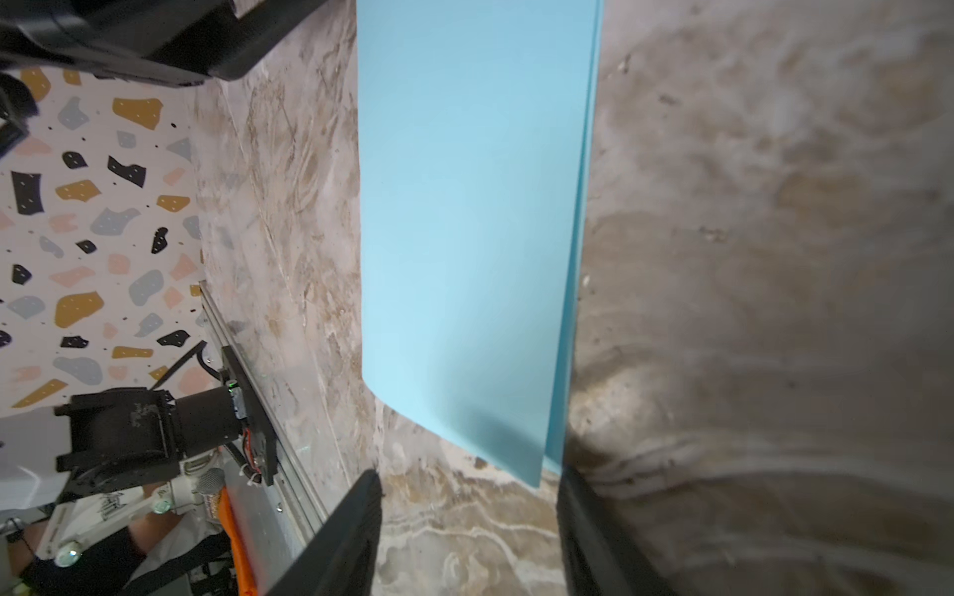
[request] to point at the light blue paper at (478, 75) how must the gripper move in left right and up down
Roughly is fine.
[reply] right: 0 cm, up: 10 cm
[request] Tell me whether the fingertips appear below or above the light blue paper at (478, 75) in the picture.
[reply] below
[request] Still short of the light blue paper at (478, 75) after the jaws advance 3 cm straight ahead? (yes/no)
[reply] yes
